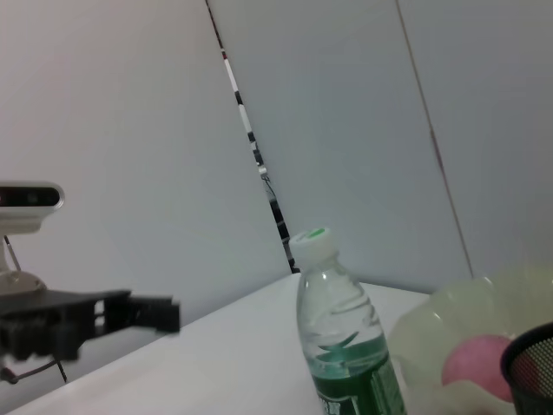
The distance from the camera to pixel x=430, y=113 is 56.5cm.
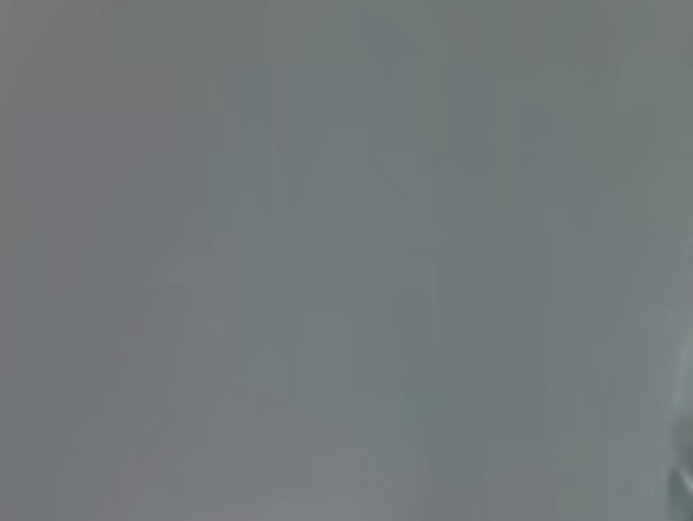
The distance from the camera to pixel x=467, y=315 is 24.0cm.
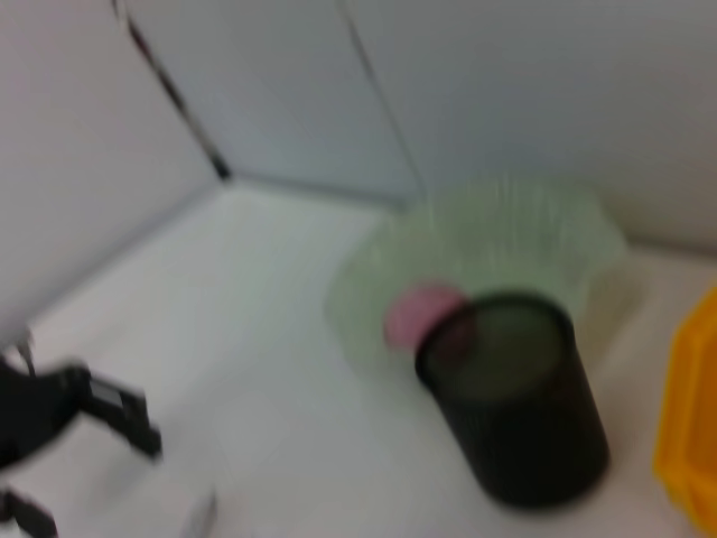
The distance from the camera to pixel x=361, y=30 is 56.9cm.
